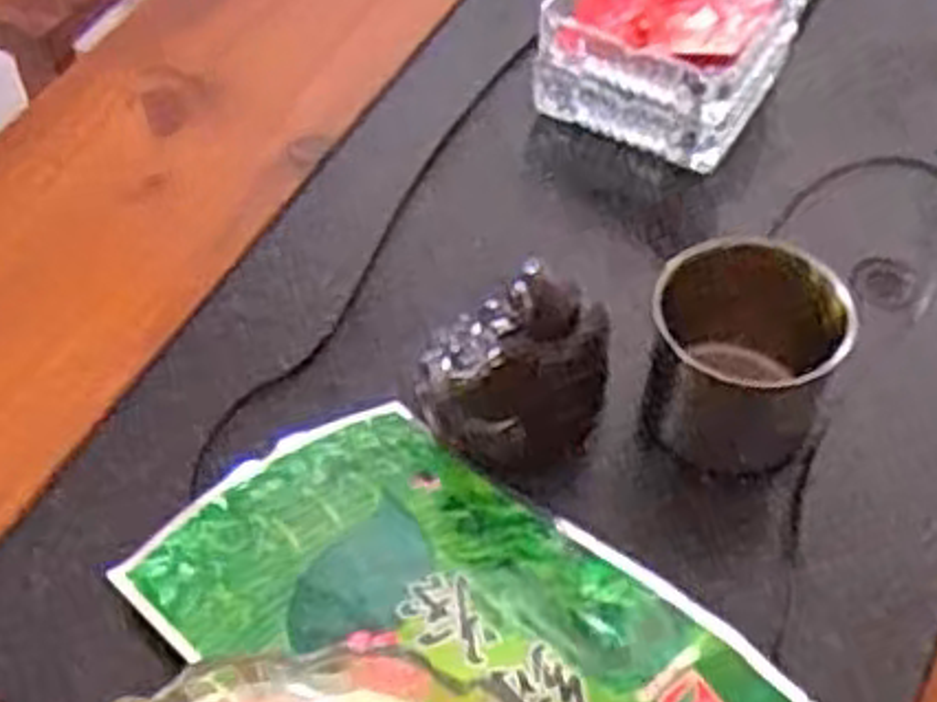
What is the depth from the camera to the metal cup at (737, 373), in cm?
63.0
